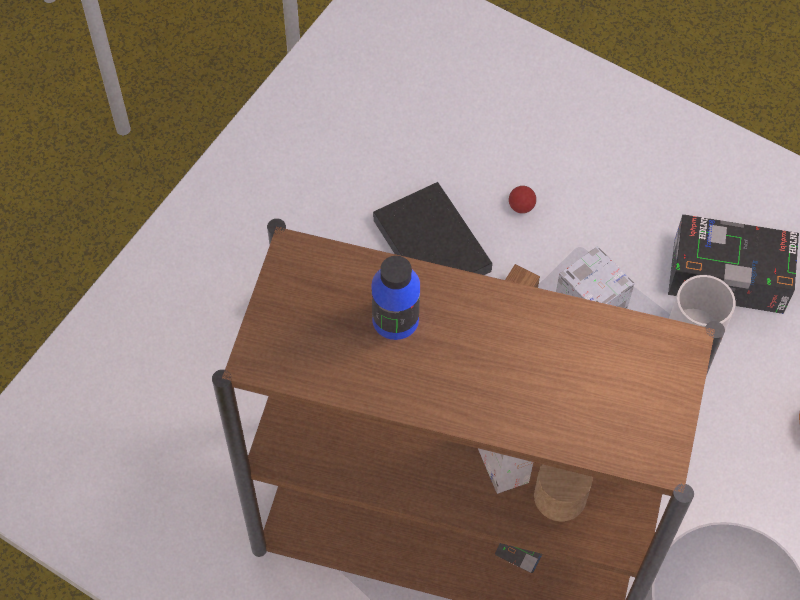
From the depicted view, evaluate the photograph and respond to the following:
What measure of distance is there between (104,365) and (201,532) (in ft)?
0.92

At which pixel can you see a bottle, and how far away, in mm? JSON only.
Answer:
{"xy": [395, 299], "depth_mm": 1467}

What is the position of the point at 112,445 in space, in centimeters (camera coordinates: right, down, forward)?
(-37.9, 19.2, 201.7)

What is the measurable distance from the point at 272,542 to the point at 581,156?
736mm

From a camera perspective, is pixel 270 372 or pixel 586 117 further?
pixel 586 117

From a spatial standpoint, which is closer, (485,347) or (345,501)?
(485,347)

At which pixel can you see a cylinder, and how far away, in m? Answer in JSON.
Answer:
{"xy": [561, 493], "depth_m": 1.651}

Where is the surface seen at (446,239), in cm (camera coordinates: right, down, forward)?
(6.5, -8.5, 214.2)

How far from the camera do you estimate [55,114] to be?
3.05 m

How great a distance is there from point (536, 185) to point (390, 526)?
0.57 m

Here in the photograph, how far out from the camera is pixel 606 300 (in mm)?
1896

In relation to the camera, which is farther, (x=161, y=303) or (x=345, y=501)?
(x=161, y=303)

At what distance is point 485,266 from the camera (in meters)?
2.12

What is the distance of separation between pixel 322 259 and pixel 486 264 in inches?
22.91

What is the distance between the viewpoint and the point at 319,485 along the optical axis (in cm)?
171.7

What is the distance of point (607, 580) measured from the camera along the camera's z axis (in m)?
1.92

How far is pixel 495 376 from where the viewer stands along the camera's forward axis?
59.59 inches

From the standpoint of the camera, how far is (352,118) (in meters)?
2.27

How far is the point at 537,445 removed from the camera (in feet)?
4.85
